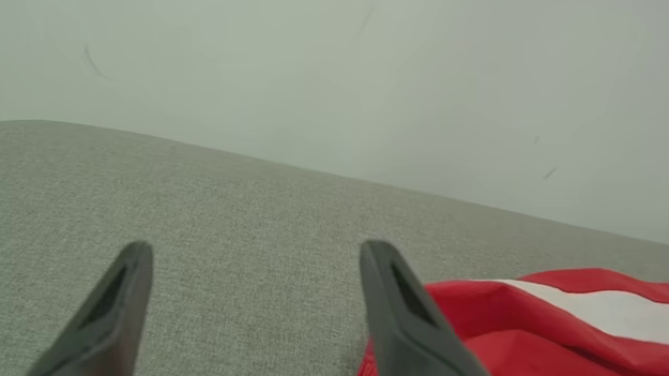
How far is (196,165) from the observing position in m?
0.409

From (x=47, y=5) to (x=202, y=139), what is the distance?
22.8 centimetres

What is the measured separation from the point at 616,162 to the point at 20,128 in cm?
62.5

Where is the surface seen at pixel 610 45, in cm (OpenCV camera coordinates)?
(28.0, -14.6, 58.9)

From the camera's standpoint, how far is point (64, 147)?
39.8cm

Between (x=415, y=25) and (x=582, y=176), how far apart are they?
10.27 inches

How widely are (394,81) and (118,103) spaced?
0.316 metres

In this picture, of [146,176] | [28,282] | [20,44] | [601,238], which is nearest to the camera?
[28,282]

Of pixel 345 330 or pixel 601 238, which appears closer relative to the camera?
pixel 345 330

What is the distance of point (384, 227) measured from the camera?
0.376 metres

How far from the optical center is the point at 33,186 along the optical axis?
1.065 ft

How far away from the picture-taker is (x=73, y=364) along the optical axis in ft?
0.229

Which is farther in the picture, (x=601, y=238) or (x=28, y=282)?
(x=601, y=238)

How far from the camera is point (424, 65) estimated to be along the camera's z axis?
0.589 m

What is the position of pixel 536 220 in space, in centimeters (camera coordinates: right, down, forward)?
(16.9, 2.8, 47.8)

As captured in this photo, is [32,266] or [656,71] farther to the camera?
[656,71]

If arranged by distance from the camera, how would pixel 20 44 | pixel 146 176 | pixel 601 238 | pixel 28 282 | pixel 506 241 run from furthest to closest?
pixel 20 44 > pixel 601 238 > pixel 506 241 > pixel 146 176 > pixel 28 282

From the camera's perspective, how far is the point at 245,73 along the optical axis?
581mm

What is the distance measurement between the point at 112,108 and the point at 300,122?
22.2cm

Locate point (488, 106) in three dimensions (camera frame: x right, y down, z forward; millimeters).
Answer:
(164, -89, 609)

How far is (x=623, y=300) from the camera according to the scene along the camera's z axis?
12.38 inches

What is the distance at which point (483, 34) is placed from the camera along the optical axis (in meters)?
0.579

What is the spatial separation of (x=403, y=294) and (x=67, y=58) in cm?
59.2
